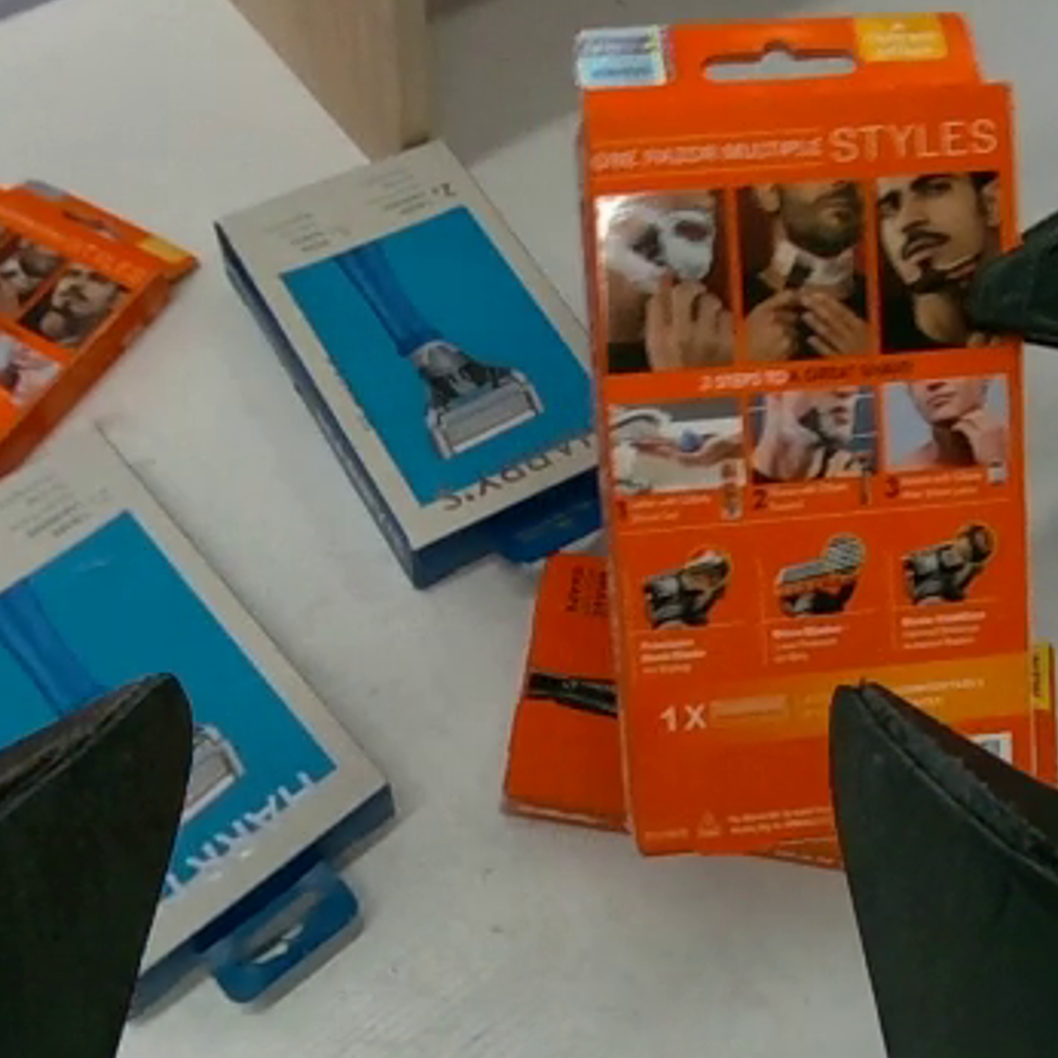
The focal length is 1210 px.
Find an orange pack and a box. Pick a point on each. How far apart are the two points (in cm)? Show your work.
Orange pack: pixel (799, 181), depth: about 27.1 cm
Box: pixel (432, 353), depth: about 49.3 cm
Gap in the image plane: about 10.5 cm
Depth gap = 49.3 - 27.1 = 22.2 cm
Total distance = sqrt(gap in the image plane^2 + depth gap^2) = sqrt(10.5^2 + 22.2^2) = 24.6 cm
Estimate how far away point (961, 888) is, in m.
0.10
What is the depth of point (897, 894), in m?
0.12
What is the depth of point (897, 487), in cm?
27.9
